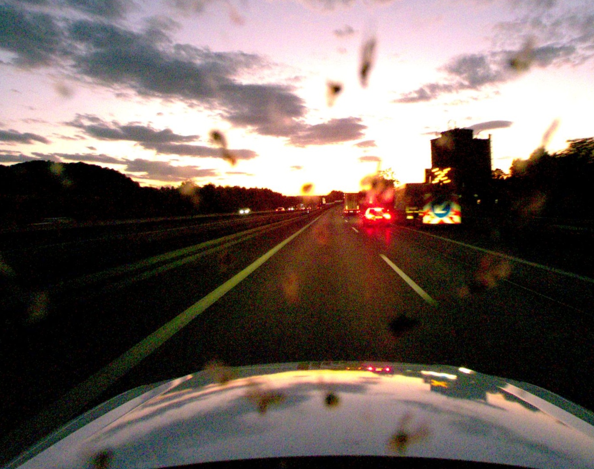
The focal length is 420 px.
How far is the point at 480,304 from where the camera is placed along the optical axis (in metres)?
6.23

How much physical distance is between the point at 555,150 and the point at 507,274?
251 feet

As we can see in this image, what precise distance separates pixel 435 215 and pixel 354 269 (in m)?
18.2

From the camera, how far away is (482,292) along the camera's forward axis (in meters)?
7.05

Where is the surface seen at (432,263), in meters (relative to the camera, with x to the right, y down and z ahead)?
(3.58, 0.76, 10.81)

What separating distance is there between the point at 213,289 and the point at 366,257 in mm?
5635

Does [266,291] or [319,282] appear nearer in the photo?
[266,291]

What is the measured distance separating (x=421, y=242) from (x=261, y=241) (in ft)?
23.6

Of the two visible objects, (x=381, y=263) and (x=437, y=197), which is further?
(x=437, y=197)

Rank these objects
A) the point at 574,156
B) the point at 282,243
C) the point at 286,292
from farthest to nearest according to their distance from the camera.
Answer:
1. the point at 574,156
2. the point at 282,243
3. the point at 286,292

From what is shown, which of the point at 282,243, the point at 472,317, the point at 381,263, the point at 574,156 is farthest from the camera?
the point at 574,156

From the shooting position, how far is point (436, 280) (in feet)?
27.6

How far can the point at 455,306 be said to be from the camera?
621 centimetres

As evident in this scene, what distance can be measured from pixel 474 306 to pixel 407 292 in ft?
4.36

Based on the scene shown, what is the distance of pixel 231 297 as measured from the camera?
7.33 meters

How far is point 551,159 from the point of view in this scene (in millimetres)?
70991

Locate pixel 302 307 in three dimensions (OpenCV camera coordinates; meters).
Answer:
(0.11, 1.08, 6.41)

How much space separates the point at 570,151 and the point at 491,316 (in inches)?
2545

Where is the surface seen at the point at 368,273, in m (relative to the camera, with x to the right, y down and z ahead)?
(1.64, 0.87, 9.39)

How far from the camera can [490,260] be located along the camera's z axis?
1120 centimetres

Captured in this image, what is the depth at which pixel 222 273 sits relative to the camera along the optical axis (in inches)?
396

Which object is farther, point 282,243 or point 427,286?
point 282,243

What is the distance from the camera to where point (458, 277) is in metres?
8.66
